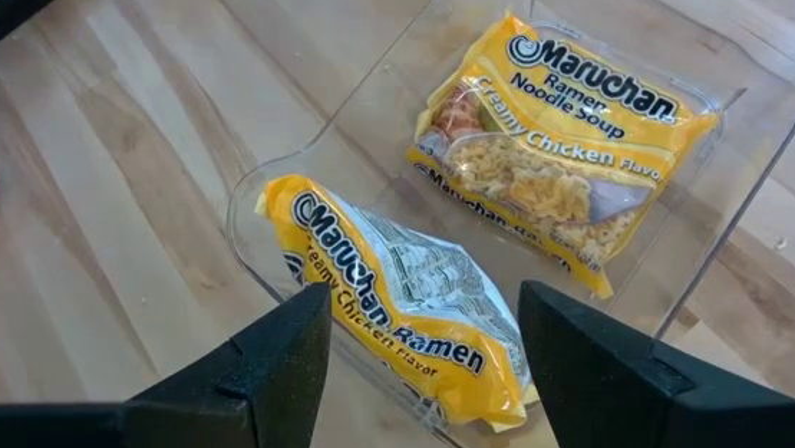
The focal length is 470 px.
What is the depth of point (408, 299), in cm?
18.3
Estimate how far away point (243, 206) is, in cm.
31.7
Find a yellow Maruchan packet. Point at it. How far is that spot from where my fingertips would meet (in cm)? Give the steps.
Where the fingertips would meet: at (436, 307), depth: about 10.9 cm
Yellow Maruchan packet: at (418, 303), depth: about 18.4 cm
Ahead = object depth - fingertip depth = 18.4 - 10.9 = 7.5 cm
Right of the fingertips: about 0.0 cm
Down from the fingertips: about 1.1 cm
Total distance = sqrt(ahead^2 + right^2 + down^2) = sqrt(7.5^2 + 0.0^2 + 1.1^2) = 7.6 cm
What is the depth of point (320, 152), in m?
0.317
